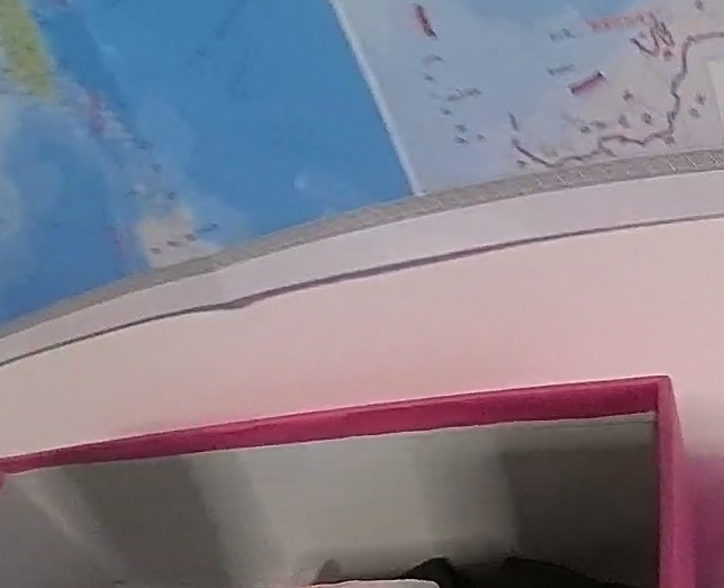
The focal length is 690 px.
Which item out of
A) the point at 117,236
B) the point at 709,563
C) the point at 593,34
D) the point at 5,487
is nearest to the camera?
the point at 593,34

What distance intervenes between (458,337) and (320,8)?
0.358 feet

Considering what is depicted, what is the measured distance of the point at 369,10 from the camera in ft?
0.572

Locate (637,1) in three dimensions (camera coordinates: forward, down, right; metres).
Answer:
(0.148, -0.074, 0.065)

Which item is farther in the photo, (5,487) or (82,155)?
(5,487)

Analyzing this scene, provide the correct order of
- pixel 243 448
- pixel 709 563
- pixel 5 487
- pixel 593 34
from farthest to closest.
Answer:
pixel 5 487, pixel 243 448, pixel 709 563, pixel 593 34

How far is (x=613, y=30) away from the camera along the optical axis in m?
0.155

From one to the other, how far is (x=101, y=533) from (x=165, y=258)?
140mm

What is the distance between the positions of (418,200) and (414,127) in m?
0.022

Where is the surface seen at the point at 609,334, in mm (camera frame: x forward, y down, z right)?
(198, 9, 73)

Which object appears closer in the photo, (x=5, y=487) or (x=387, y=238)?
(x=387, y=238)

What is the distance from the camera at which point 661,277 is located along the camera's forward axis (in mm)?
182

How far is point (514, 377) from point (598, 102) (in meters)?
0.095

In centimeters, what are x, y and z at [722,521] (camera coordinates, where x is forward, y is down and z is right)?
(18.2, 6.2, 11.1)

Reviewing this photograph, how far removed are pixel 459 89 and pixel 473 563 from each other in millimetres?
147

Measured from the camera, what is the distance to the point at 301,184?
21.0 centimetres

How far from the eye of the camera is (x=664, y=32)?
14.9 centimetres

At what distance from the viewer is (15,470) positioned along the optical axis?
0.906 feet

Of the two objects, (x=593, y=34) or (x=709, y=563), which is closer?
(x=593, y=34)

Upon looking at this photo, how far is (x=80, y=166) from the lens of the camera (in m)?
0.235

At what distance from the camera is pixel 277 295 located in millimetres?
237

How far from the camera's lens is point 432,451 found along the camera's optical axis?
19.2 centimetres
